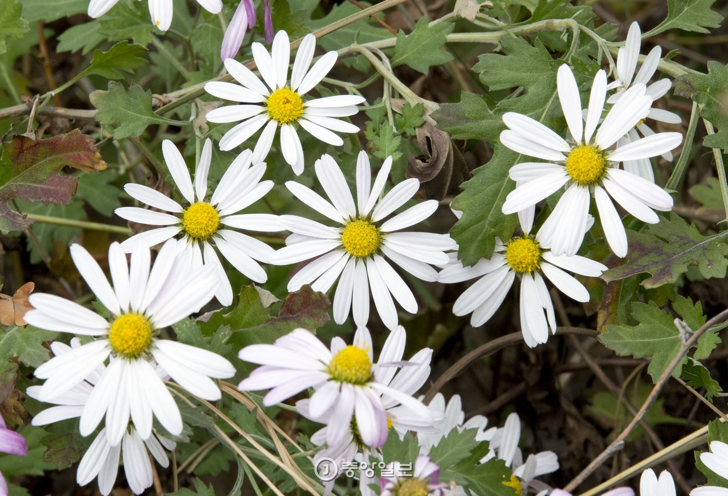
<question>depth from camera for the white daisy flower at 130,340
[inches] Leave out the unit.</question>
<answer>10.5</answer>
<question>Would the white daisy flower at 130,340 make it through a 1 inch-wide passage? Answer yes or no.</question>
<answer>no</answer>
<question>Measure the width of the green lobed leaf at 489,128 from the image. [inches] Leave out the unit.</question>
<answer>1.5</answer>
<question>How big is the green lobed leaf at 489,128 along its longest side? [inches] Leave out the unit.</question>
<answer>2.8</answer>
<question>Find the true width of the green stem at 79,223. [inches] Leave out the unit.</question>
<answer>0.1</answer>
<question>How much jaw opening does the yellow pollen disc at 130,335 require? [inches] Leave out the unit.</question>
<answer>0.5</answer>
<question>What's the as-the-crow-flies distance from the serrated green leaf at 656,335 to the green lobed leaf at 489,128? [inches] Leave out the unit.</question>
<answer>3.2</answer>
